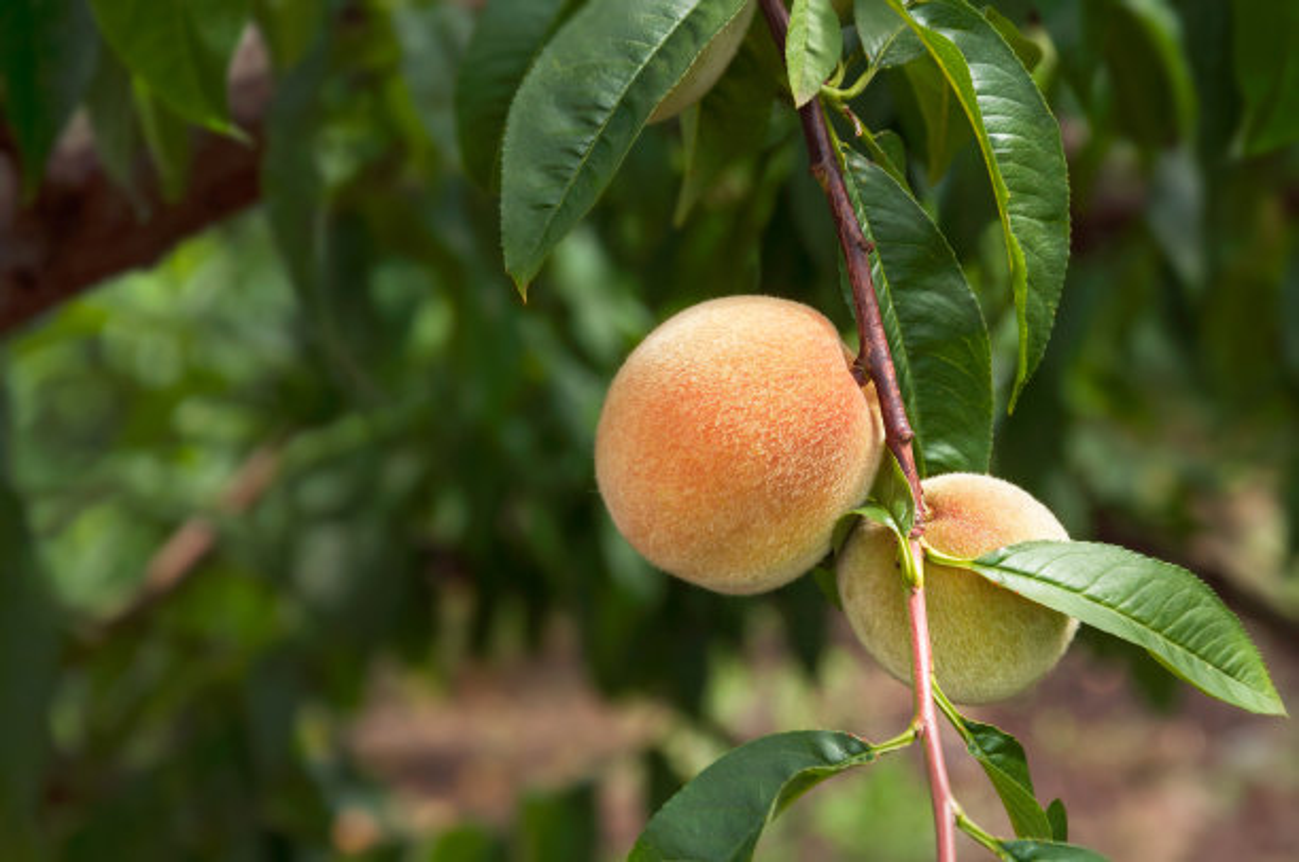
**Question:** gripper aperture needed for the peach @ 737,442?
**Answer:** Just about 0.060 m.

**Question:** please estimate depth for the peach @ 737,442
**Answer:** 0.464 m, roughly.

